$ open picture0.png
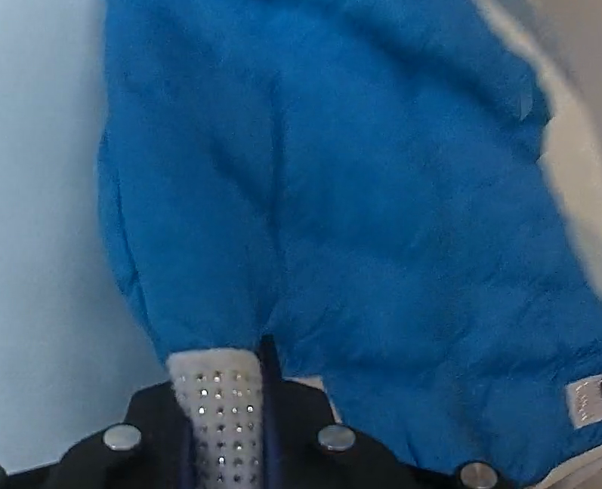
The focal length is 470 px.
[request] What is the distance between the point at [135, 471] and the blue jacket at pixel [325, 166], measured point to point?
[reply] around 19 centimeters
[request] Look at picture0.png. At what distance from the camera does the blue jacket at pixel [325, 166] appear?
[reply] around 24 centimeters
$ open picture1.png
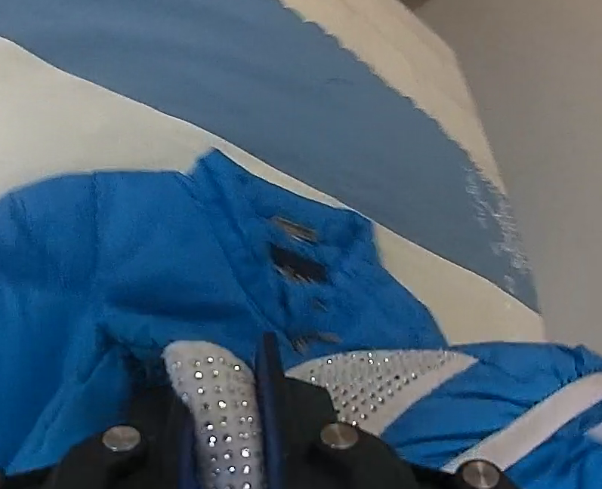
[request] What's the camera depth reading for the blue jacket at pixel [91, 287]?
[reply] around 22 centimeters
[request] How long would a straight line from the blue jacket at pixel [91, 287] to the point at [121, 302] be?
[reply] around 2 centimeters
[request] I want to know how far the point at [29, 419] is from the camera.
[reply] around 17 centimeters
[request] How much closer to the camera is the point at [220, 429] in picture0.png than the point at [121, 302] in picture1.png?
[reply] 14 centimeters
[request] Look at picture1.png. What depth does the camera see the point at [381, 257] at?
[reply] around 47 centimeters
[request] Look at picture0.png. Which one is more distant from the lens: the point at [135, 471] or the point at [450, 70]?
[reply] the point at [450, 70]
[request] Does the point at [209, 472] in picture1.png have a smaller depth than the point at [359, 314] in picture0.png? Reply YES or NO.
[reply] YES
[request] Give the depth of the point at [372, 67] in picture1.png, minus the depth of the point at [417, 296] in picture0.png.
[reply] 41 centimeters
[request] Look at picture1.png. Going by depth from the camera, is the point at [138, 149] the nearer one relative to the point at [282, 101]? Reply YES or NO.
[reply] YES
